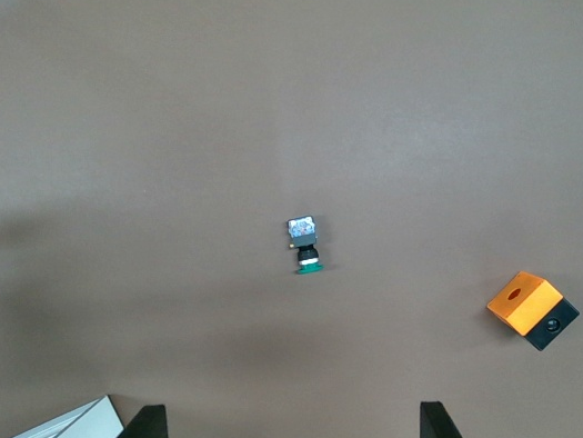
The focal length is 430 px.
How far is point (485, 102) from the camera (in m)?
0.591
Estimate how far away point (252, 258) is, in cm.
62.8
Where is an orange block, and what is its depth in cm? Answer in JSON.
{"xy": [523, 302], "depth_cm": 54.7}
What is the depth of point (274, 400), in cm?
65.4
